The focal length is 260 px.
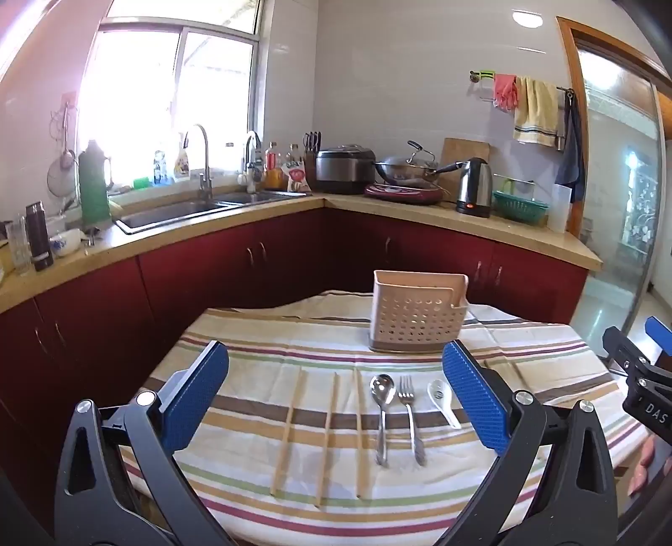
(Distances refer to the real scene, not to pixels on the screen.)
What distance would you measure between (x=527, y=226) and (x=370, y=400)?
37.29 inches

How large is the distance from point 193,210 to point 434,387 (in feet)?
3.582

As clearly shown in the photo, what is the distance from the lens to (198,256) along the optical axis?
0.675 metres

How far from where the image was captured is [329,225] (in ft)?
3.659

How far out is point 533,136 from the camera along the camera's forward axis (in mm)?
814

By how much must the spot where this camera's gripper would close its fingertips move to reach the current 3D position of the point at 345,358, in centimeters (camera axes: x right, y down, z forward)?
(1.6, 12.5, 32.6)

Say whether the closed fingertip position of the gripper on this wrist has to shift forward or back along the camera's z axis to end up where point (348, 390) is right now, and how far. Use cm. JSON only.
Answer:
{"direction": "forward", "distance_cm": 25.4}

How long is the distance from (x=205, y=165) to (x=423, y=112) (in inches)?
46.63

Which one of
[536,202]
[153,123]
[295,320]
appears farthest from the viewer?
[153,123]

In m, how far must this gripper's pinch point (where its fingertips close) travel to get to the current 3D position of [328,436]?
0.258

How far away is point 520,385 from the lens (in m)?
0.357

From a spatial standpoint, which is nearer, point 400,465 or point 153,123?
point 400,465

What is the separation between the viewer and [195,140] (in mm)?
1046

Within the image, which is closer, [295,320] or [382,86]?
[295,320]

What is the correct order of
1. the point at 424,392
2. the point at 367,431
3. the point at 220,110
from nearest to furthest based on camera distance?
the point at 367,431
the point at 424,392
the point at 220,110

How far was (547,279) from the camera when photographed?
0.647 m

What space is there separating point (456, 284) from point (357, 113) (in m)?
1.422

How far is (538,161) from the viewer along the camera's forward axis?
915 millimetres

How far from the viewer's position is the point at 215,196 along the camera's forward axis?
118.2 cm

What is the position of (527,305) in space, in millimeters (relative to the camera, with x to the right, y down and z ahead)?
(666, 121, 716)

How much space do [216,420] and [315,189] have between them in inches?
46.37

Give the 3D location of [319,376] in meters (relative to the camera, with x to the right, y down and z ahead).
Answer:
(-0.029, 0.178, 0.411)

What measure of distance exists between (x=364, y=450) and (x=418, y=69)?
5.525 feet

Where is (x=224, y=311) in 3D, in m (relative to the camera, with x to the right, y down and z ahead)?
(-0.270, 0.099, 0.581)

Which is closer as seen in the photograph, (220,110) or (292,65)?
(220,110)

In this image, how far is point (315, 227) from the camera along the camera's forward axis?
3.563 feet

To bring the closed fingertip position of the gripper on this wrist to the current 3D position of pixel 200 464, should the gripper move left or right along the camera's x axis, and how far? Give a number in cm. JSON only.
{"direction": "left", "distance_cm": 17.7}
